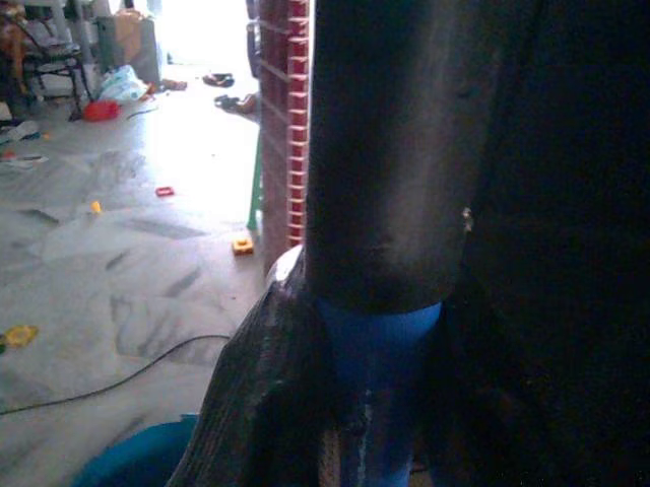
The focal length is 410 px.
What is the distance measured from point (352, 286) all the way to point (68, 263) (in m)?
1.159

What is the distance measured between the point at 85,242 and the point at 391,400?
47.73 inches

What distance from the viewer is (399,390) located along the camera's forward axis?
71 mm

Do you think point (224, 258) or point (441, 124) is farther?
point (224, 258)

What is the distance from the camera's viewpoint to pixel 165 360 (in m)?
0.811

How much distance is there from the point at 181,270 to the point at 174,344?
23.1cm

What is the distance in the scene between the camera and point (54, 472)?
2.044 feet

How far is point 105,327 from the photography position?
872 mm

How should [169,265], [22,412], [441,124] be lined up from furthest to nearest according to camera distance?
[169,265], [22,412], [441,124]

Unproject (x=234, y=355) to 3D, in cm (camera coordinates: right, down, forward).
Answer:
(-1.4, 1.8, 6.2)

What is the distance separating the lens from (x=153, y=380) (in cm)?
77.1

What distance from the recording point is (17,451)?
2.125ft

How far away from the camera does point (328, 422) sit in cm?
6.7

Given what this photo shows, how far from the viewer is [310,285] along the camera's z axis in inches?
2.66

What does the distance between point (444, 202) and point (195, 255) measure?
1077 mm

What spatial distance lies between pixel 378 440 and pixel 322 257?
39mm

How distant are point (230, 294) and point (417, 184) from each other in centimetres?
94.4

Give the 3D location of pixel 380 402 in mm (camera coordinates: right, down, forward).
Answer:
(9, 28, 72)

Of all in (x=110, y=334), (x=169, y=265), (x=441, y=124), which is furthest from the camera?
(x=169, y=265)

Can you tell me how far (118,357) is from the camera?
81.2 cm

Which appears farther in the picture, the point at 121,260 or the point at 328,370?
the point at 121,260

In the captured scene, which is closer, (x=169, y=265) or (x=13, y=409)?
(x=13, y=409)

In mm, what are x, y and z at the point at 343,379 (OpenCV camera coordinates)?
(3, 24, 70)
